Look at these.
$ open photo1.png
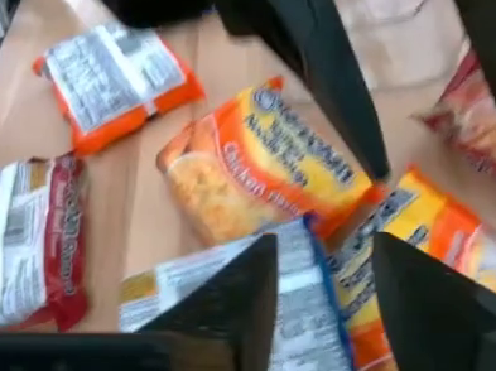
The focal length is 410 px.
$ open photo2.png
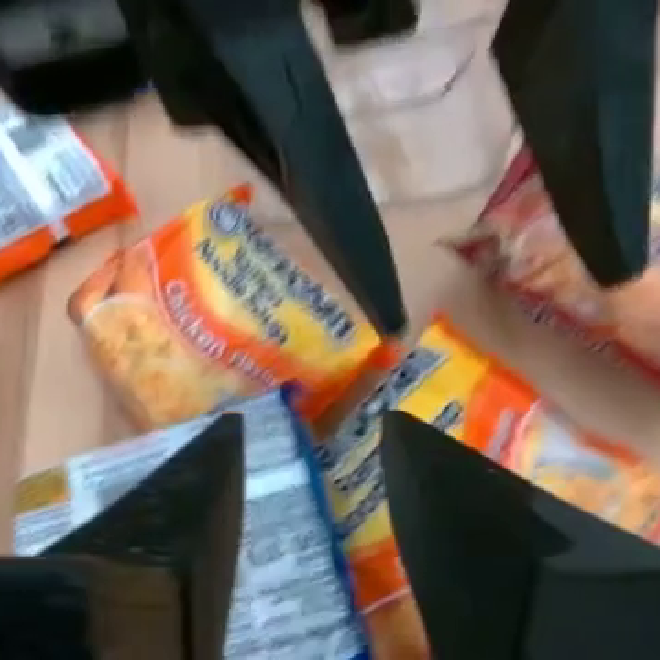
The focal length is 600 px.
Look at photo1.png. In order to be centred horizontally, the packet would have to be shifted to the right.
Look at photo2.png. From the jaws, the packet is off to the left as seen in the photo.
